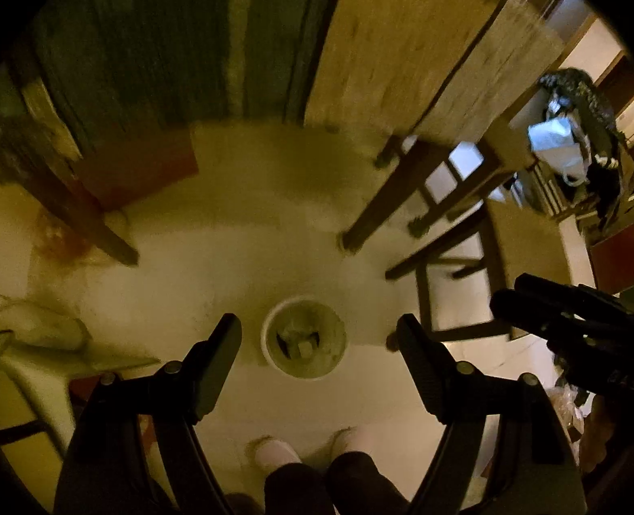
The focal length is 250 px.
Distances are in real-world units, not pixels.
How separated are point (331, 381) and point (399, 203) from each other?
0.477 m

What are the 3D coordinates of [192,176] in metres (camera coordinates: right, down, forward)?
(-0.388, -0.250, 0.677)

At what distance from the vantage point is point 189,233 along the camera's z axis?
623 millimetres

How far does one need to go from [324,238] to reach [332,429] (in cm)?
55.2

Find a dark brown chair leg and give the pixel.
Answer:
[96, 231]

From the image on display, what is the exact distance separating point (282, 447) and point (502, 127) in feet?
3.375

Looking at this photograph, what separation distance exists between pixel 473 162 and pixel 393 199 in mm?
941

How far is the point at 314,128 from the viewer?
0.868 m

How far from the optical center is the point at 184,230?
62.1 cm

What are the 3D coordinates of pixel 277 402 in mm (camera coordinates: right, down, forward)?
(-102, 369, 555)

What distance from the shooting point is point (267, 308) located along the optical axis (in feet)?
2.042

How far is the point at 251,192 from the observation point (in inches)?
28.00

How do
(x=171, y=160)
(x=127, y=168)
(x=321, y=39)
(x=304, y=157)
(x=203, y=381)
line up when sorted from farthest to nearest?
(x=304, y=157)
(x=171, y=160)
(x=127, y=168)
(x=321, y=39)
(x=203, y=381)

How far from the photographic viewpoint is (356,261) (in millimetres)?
733

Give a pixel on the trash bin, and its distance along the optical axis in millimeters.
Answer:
[305,336], 586 millimeters

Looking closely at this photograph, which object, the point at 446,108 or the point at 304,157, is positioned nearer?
the point at 446,108

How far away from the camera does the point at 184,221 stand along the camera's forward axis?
0.628 meters

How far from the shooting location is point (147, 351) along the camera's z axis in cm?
49.5

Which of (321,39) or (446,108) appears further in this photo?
(446,108)

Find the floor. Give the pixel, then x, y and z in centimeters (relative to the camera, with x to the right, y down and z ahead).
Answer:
(246, 235), at (-19.4, -5.9, 66.6)
